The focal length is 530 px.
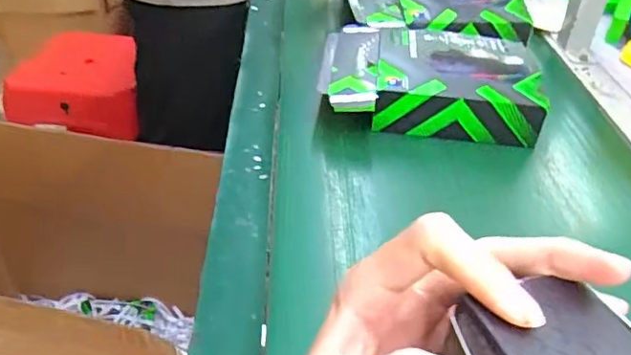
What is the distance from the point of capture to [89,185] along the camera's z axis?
36.97 inches

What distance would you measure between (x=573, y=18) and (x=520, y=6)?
0.080 metres

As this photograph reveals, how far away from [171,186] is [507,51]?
581mm

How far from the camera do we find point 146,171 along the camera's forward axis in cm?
89.6

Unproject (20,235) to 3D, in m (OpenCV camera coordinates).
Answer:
(-0.553, 0.110, 1.025)

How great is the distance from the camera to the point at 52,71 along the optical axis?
1221 mm

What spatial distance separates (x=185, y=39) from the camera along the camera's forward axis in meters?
0.985

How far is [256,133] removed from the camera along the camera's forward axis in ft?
1.890

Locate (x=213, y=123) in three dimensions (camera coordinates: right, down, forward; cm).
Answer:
(-22.0, -11.6, 117.1)

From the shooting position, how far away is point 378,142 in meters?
0.590

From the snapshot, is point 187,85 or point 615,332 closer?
point 615,332

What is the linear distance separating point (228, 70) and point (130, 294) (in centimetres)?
50.8

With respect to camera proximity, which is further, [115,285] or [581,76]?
[115,285]

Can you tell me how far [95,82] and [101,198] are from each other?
347 mm

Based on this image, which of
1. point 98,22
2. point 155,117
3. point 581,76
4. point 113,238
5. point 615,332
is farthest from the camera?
point 98,22

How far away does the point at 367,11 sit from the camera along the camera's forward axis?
74.3 cm

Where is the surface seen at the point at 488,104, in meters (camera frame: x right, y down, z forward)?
(0.182, -0.077, 0.554)

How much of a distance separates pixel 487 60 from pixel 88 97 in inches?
34.46

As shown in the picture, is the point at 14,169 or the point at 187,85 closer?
the point at 14,169

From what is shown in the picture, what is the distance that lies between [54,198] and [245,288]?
695 mm

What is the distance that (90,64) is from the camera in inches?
49.62

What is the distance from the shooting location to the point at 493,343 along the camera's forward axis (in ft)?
0.537

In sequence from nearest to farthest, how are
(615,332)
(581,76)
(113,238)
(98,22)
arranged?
(615,332) < (581,76) < (113,238) < (98,22)
